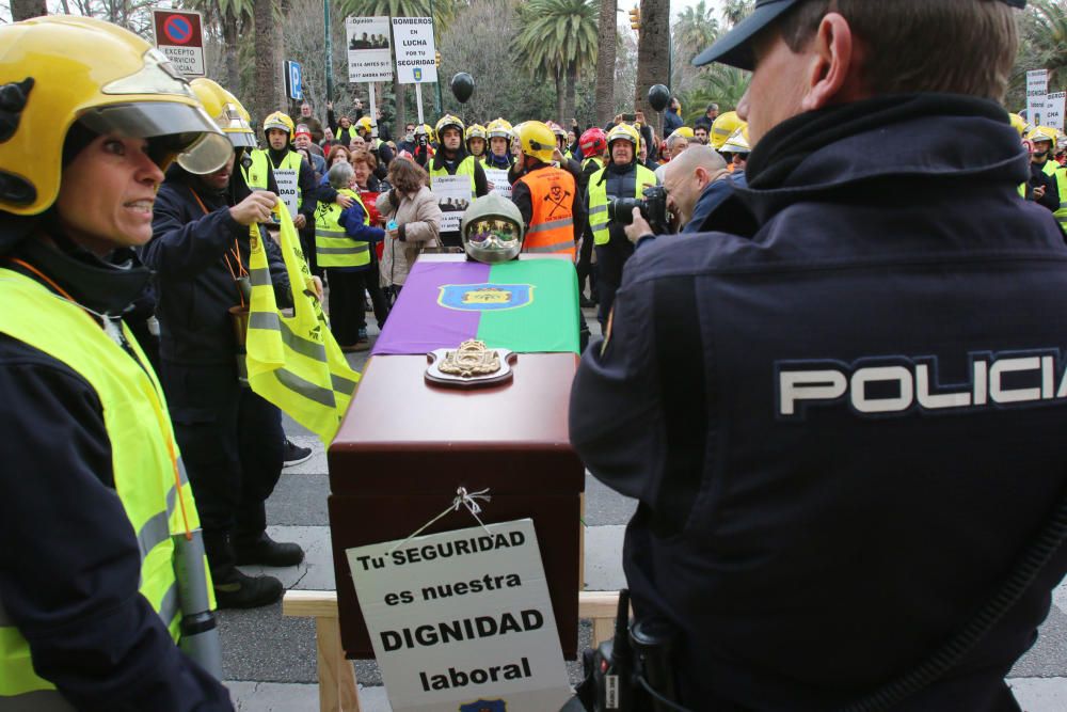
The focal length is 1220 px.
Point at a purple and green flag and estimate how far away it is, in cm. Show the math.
Pixel: (486, 306)
Edge pixels: (389, 315), (577, 300)
Size in pixels = sqrt((577 - 389)**2 + (315 - 300)**2) = 189 px
Real size ~ 53.8 cm
Depth = focal length * real size / size in pixels = 1220 * 53.8 / 189 = 347.3 cm
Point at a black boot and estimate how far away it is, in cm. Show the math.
Pixel: (268, 553)
Edge pixels: (234, 550), (303, 554)
Size in pixels = sqrt((303 - 234)**2 + (554 - 550)**2) = 69 px
Real size ~ 24.3 cm
Depth = focal length * real size / size in pixels = 1220 * 24.3 / 69 = 429.7 cm
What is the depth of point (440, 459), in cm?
285.5
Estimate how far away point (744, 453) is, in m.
2.128
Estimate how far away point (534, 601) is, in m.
2.921
